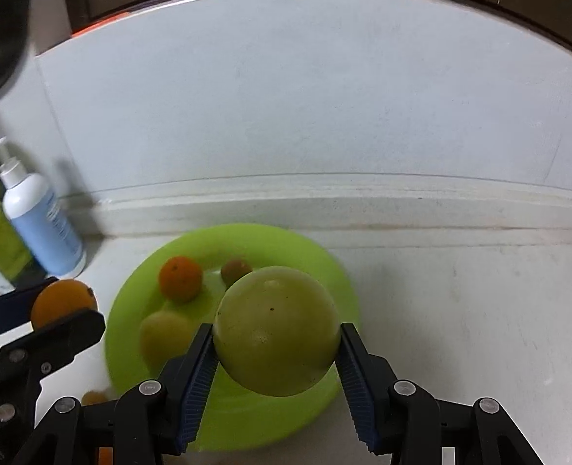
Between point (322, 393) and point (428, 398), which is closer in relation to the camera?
point (428, 398)

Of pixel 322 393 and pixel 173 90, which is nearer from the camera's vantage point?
pixel 322 393

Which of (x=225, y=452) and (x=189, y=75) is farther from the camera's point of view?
(x=189, y=75)

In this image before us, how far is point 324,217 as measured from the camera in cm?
32.9

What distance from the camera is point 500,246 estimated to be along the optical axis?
307 millimetres

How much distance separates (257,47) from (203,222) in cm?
19.9

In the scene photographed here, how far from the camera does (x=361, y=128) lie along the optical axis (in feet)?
0.894

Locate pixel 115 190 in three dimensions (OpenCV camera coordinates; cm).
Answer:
(-20.7, -5.4, 32.3)

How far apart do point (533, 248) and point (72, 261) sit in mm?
582

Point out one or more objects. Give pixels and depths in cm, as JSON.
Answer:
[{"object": "big green fruit", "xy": [276, 330], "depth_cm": 9.1}]

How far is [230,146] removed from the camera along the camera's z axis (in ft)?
0.946

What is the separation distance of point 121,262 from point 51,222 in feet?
0.329

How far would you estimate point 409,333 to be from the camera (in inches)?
9.45

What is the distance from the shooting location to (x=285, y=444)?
179 millimetres

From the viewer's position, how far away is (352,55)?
0.732ft

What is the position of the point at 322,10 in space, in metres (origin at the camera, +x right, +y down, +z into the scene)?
(0.031, -0.182, 0.195)

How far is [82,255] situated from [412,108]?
400 millimetres

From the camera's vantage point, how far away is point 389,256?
0.307 metres
